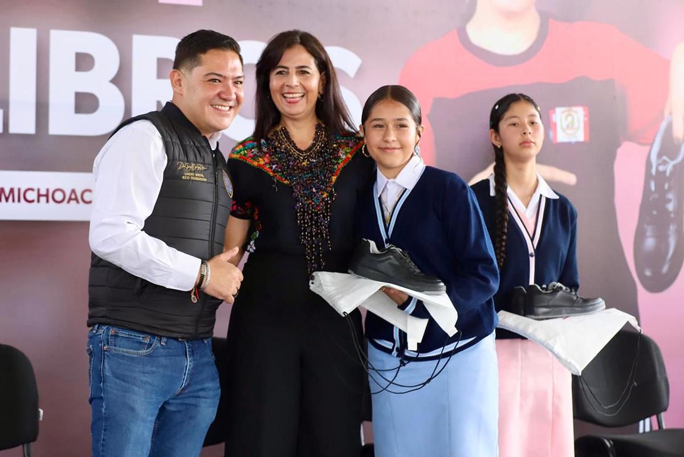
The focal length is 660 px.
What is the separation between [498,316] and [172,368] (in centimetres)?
131

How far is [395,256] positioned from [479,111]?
73.6 inches

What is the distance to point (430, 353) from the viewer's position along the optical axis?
7.64 feet

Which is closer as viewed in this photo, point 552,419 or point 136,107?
point 552,419

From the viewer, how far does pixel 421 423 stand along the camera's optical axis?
7.64 ft

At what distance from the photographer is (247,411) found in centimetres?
240

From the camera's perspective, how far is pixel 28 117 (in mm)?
3230

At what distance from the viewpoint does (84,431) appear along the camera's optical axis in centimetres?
335

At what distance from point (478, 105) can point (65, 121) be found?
7.26 ft

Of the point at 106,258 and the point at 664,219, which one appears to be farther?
the point at 664,219

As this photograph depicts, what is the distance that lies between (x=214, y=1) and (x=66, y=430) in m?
2.31

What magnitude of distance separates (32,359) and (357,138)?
200cm

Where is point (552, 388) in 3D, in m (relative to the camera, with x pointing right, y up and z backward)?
(0.90, -0.68, -2.82)

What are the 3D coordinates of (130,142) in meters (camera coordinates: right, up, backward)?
(-0.65, 0.27, -2.05)

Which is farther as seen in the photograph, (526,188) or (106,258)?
(526,188)

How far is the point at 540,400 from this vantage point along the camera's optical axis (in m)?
2.80

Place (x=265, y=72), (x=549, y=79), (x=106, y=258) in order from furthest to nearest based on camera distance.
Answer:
(x=549, y=79) → (x=265, y=72) → (x=106, y=258)

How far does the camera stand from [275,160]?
2539 mm

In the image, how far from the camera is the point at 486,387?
2320 millimetres

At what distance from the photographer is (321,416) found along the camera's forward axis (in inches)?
94.3

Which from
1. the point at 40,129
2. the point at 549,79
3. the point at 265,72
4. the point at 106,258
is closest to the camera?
the point at 106,258

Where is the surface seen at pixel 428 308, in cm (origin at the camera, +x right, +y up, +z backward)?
(29, -26, -219)

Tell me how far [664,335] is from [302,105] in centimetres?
276
